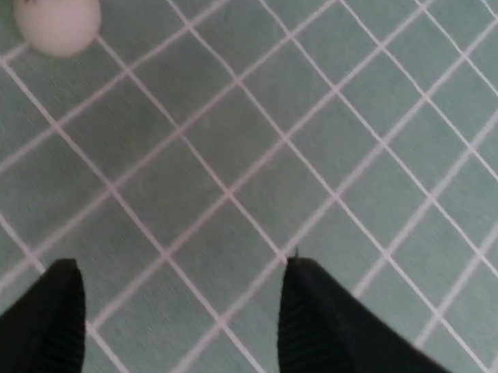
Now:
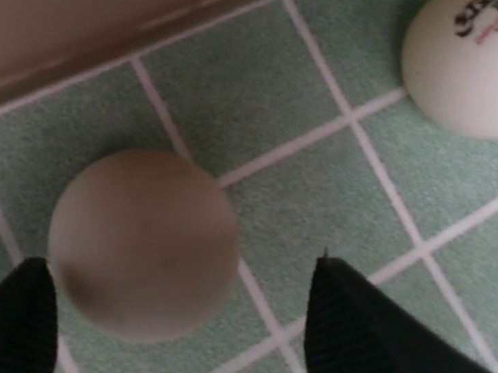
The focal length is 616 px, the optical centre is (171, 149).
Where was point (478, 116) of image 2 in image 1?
[54, 41]
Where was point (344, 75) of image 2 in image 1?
out of view
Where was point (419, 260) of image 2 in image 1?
[55, 128]
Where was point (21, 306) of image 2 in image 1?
on the gripper
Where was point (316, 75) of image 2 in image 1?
out of view
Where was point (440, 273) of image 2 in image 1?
[68, 132]
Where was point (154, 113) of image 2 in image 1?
out of view
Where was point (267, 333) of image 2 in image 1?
out of view
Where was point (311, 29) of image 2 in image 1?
out of view
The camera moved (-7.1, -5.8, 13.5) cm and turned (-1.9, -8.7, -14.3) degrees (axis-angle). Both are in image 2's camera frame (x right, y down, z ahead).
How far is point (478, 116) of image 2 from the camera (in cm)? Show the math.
In image 1: (54, 41)
Lens distortion: small
Without the rotation = (54, 41) rotated by (1.9, 8.7, 14.3) degrees = (180, 8)
Disparity in x = 180 - 478 = -298 px
Pixels from centre = 180 - 171 = 9 px
Depth = (focal length · move right - pixels from centre · move ahead) / disparity = (616 · (-7.1) - 9 · 13.5) / (-298) = (-4373.6 - 121.5) / (-298) = -4495.1 / (-298) = 15.1 cm
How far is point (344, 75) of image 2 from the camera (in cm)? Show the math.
In image 1: out of view, so can't triangulate
Depth ≈ 17.1 cm
